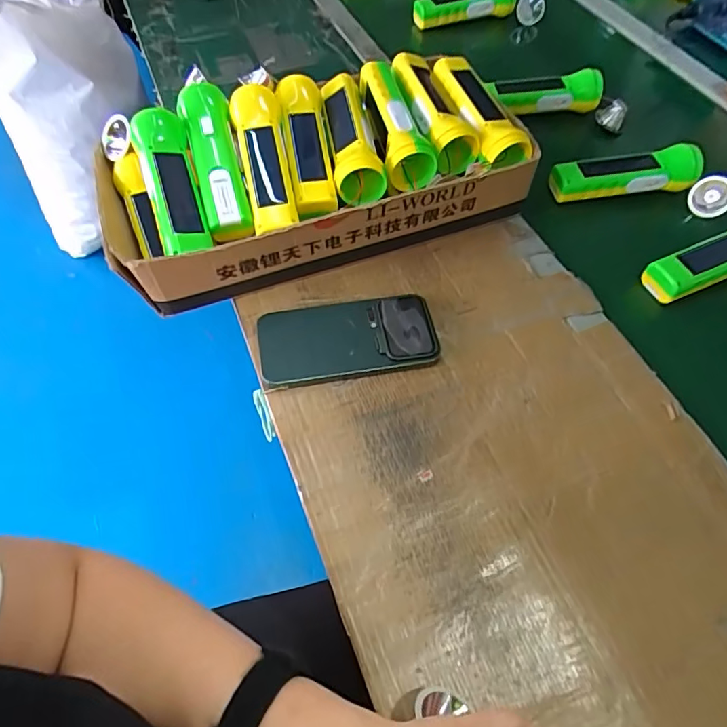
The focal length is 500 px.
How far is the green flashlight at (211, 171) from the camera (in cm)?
49.7
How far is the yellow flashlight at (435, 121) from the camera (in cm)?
55.1
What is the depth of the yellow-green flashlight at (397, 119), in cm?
54.8
